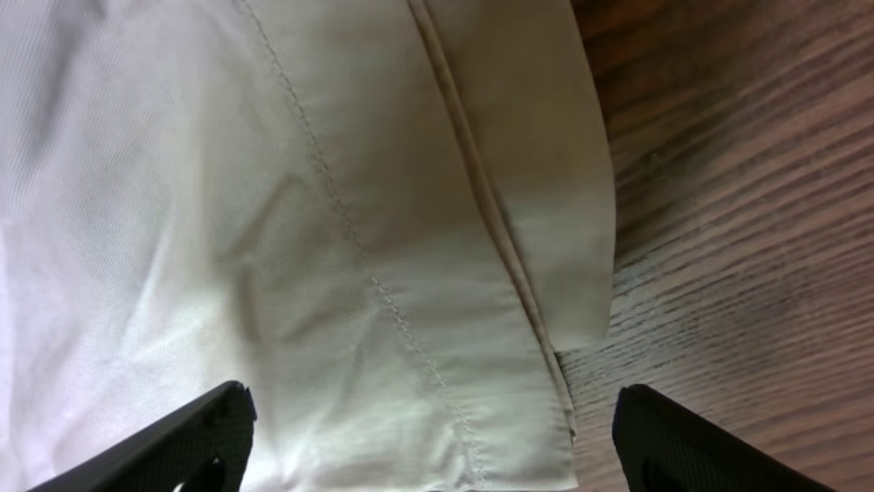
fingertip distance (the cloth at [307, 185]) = 2.2 in
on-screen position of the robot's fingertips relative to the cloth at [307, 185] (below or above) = below
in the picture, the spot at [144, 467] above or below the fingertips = below
